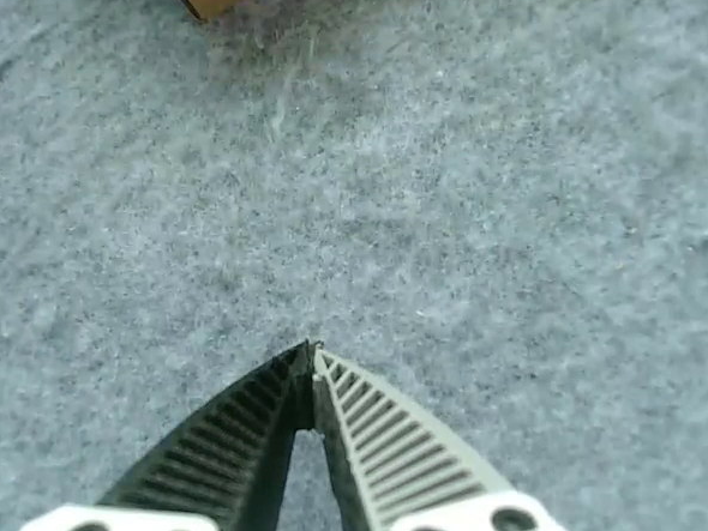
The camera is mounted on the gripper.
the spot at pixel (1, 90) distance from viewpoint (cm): 16.2
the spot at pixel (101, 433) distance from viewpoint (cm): 14.5
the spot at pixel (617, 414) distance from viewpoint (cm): 12.8
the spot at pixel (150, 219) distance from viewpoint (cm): 15.0
